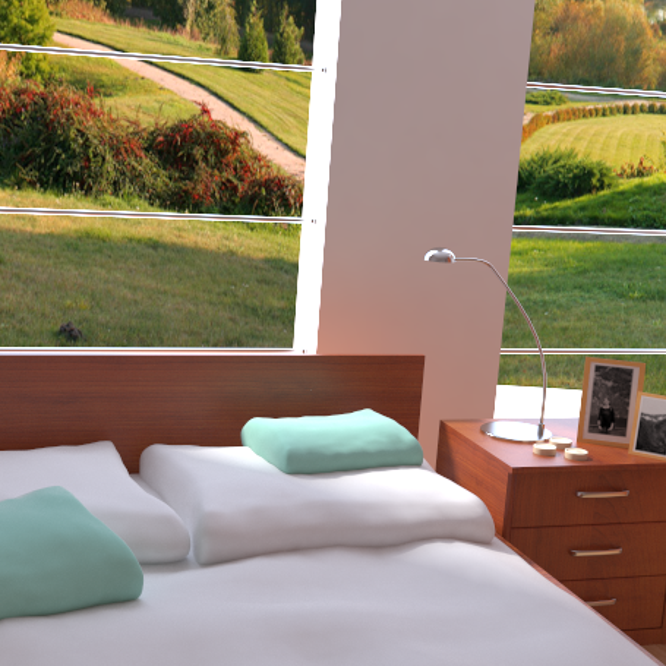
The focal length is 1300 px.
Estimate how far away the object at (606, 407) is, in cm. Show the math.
Endpoints: (614, 358), (604, 444)
Real span ~ 19.4 cm
Span in the image = sqrt((614 - 604)**2 + (444 - 358)**2) = 87 px
Depth = focal length * real span / span in the image = 1300 * 19.4 / 87 = 289.9 cm
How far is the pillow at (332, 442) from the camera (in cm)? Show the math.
Endpoints: (244, 446), (412, 434)
Real span ~ 36.2 cm
Span in the image = sqrt((412 - 244)**2 + (446 - 434)**2) = 168 px
Depth = focal length * real span / span in the image = 1300 * 36.2 / 168 = 280.1 cm
